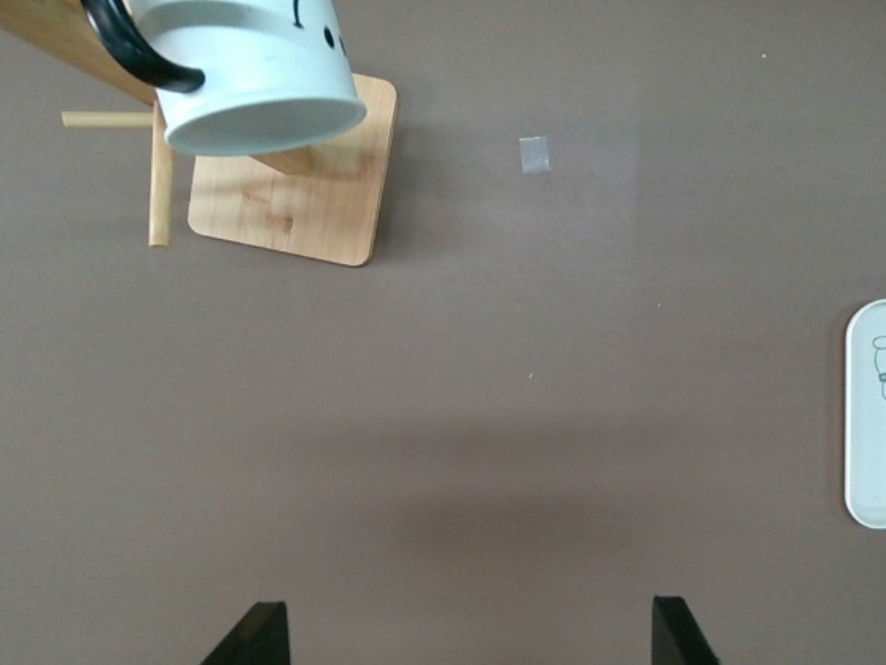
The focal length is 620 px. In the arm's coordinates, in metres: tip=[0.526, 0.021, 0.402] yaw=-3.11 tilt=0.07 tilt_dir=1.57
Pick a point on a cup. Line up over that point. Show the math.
Cup: pixel (245, 66)
Spot straight below the gripper: (503, 374)
Error right in the picture ≈ -0.099 m
Error up in the picture ≈ 0.179 m
Picture right, in the arm's axes = (cos(yaw), sin(yaw)) = (cos(-3.11), sin(-3.11)) = (-1.000, -0.032)
Picture up, in the arm's axes = (-sin(yaw), cos(yaw)) = (0.032, -1.000)
Move = error right · picture right + error up · picture up = -0.099 · (-1.000, -0.032) + 0.179 · (0.032, -1.000) = (0.105, -0.176) m
Goal = tip + move = (0.526, 0.021) + (0.105, -0.176) = (0.631, -0.155) m
Distance to move = √(0.105² + (-0.176)²) = 0.205 m
Lined up before the move (within 0.02 m)? 0.205 ≥ 0.02, so no
